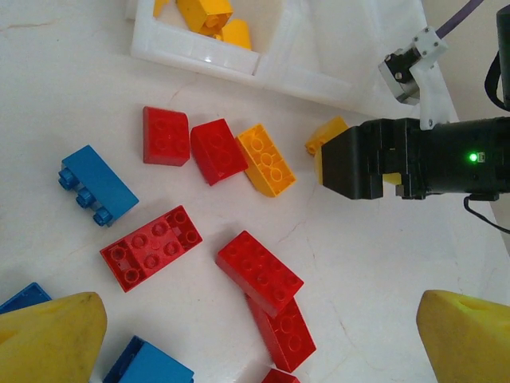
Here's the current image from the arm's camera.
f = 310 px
[INFO] the lego at (260,275) depth: 23.3 centimeters
[INFO] lateral correction for the blue brick at (85,175): 10.7 centimeters left
[INFO] Up or down in image to aim the jaws at the white translucent plastic tray at (319,49): up
[INFO] fingertip plane to the white translucent plastic tray at (319,49): 36.3 centimeters
